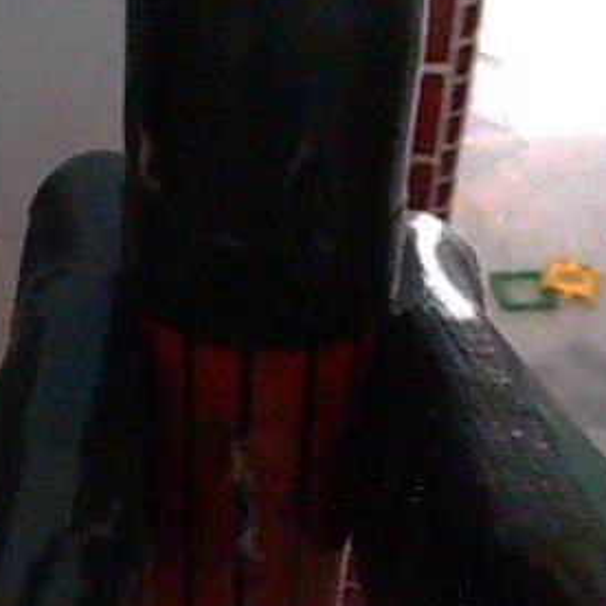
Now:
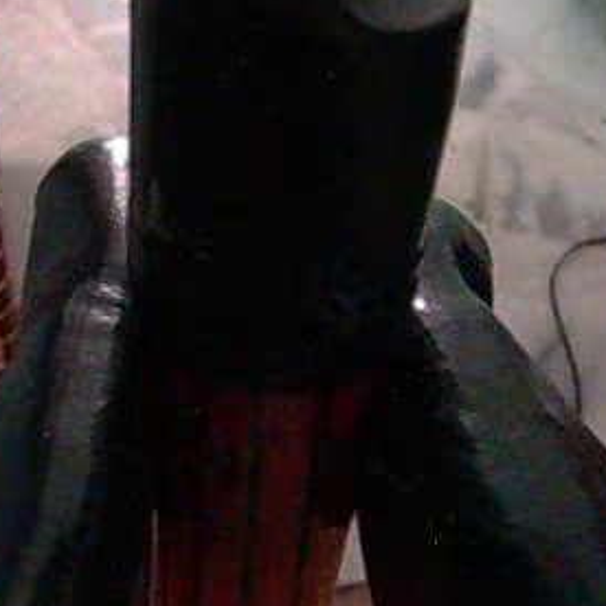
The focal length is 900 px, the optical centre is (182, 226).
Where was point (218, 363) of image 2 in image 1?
on the gripper
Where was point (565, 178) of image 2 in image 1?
out of view
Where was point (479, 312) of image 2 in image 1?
on the gripper
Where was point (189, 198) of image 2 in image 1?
on the gripper
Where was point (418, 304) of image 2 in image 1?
on the gripper
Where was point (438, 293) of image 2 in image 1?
on the gripper
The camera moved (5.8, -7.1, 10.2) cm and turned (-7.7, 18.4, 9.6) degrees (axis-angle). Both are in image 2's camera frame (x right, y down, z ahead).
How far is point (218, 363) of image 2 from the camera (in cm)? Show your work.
Same point in image 1: it moves with the camera, so can't triangulate
Depth by eye ≈ 7.1 cm
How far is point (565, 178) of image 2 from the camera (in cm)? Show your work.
Same point in image 1: out of view, so can't triangulate
Depth by eye ≈ 118.5 cm
